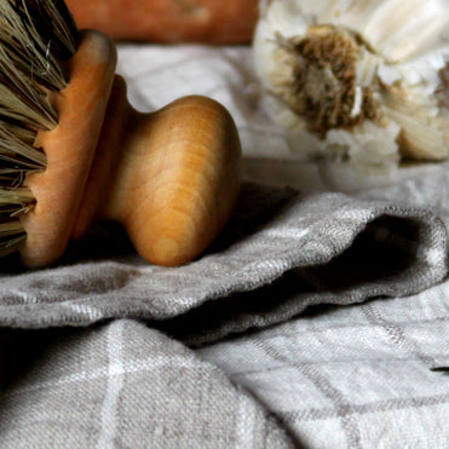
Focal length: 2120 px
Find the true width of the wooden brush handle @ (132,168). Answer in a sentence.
I'd estimate 1.8 inches.

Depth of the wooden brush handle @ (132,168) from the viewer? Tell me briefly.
19.0 inches from the camera.

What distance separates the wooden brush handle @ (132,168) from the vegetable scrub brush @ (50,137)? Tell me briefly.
approx 1.1 inches

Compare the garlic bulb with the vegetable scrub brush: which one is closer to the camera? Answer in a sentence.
The closer one is the vegetable scrub brush.

